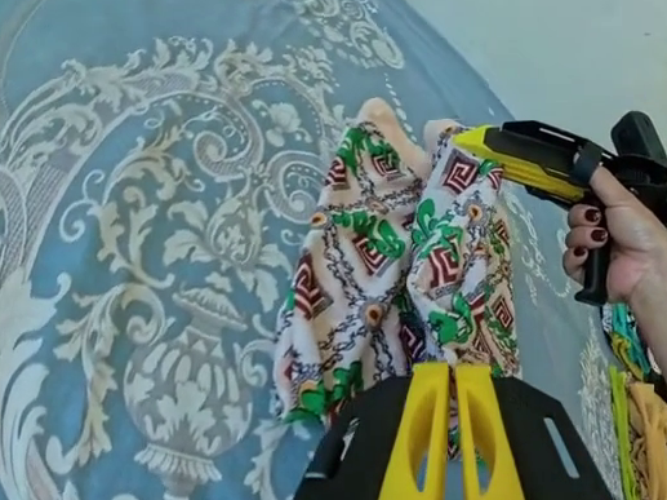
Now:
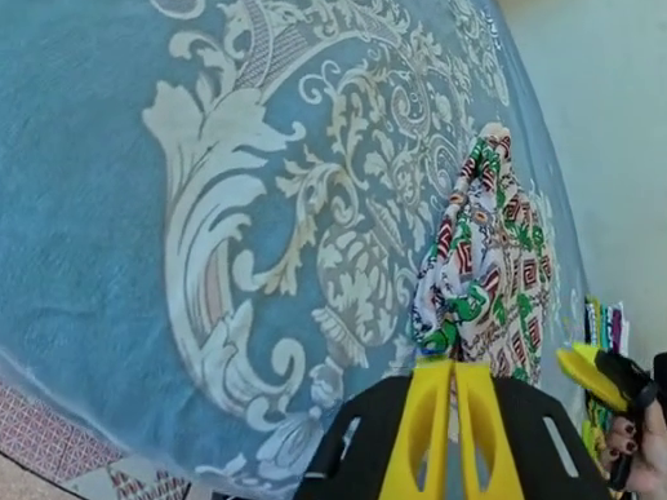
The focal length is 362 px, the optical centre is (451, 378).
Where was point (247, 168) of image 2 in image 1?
[28, 358]
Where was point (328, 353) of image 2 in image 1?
[165, 489]
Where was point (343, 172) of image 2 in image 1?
[133, 286]
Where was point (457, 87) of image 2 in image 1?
[307, 81]
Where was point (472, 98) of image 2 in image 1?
[337, 83]
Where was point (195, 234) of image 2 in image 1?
[10, 447]
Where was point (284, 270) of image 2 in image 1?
[91, 433]
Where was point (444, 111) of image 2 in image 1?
[287, 121]
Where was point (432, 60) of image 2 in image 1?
[259, 71]
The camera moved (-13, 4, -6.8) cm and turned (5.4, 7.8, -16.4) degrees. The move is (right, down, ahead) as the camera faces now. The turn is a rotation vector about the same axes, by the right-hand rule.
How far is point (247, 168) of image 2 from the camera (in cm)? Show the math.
Match in image 1: (28, 358)
Lens distortion: too large to triangulate
Depth by eye ≈ 15.3 cm
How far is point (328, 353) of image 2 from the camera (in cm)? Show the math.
Match in image 1: (165, 489)
Lens distortion: too large to triangulate
Depth by eye ≈ 20.6 cm
